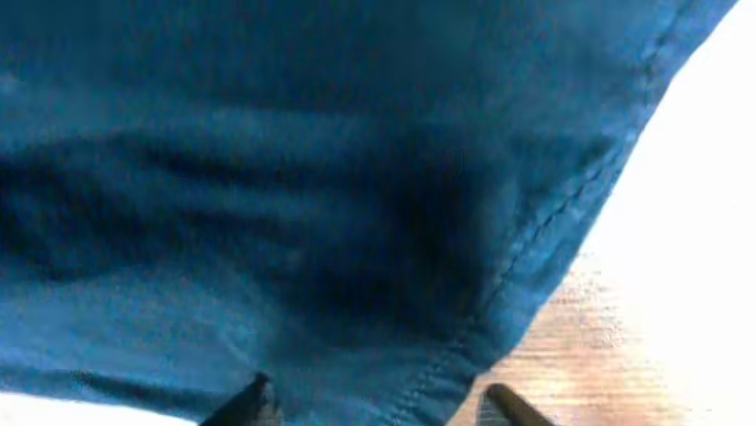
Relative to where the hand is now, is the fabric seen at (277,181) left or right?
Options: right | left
left
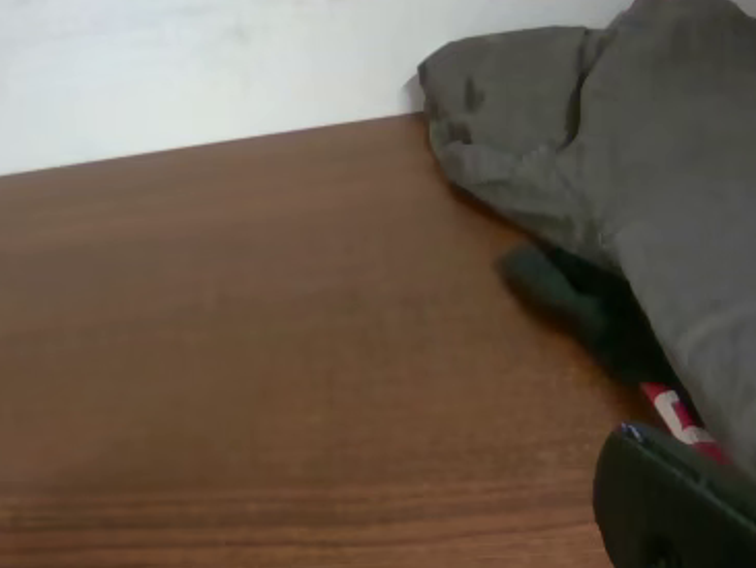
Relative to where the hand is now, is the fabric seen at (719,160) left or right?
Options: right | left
right
